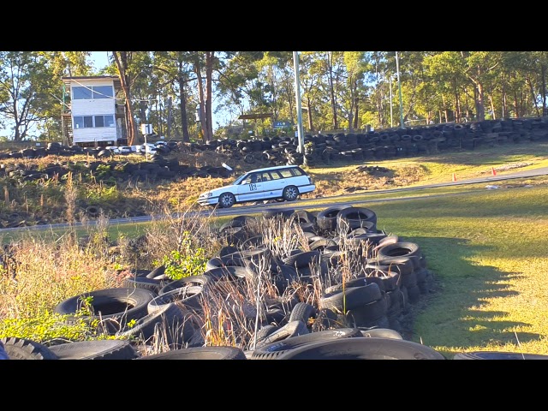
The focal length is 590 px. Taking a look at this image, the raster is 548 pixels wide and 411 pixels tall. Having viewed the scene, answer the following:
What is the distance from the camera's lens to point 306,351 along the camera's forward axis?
13.5ft

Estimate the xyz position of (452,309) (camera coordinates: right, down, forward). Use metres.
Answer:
(2.62, 1.53, 8.71)

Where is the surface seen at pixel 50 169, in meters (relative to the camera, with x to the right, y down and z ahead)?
(-10.94, -1.74, 29.00)

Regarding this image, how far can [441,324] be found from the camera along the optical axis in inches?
321

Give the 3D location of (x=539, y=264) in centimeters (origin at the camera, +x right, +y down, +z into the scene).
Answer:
(456, 101, 1019)

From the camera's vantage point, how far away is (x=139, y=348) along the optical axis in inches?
237

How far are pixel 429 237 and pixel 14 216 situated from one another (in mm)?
17309

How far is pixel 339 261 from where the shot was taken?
9828 mm

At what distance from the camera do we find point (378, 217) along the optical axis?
15.9m

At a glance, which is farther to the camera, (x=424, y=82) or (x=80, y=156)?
(x=424, y=82)

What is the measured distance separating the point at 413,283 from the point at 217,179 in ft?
76.5

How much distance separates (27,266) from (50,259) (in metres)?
1.08

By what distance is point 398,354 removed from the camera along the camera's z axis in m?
4.06

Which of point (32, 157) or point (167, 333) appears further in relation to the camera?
point (32, 157)

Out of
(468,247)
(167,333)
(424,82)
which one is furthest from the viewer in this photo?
(424,82)

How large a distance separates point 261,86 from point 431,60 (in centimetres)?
1835

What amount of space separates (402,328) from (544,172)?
1938cm

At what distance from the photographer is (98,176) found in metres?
29.6

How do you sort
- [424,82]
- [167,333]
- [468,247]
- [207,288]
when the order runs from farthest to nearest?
[424,82] > [468,247] > [207,288] > [167,333]

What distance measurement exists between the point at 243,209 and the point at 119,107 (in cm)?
3929

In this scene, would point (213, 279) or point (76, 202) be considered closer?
point (213, 279)

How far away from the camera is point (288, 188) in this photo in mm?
26203

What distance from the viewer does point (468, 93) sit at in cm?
7250
